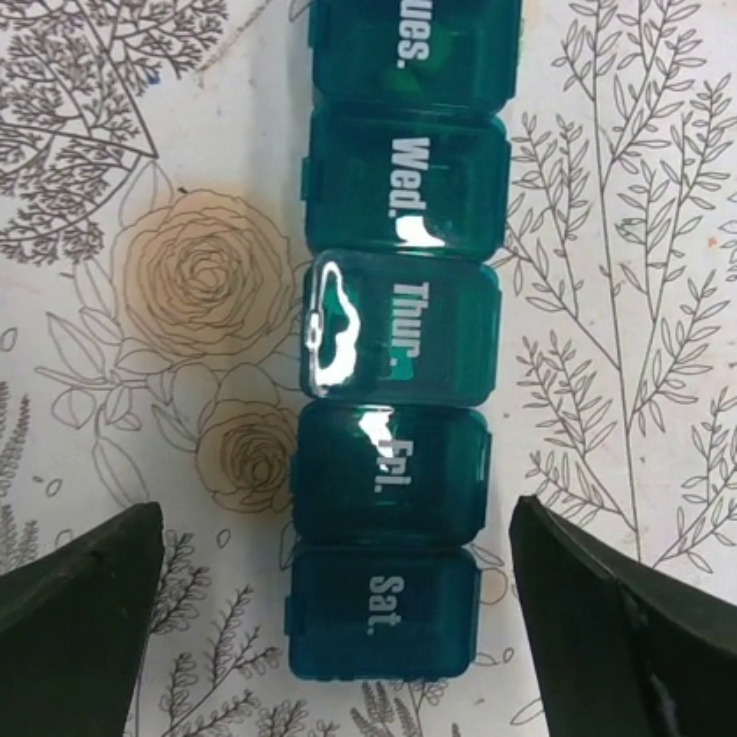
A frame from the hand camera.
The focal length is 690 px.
Does the width of the organiser seen at <400, 326> exceed 1 in? Yes or no?
yes
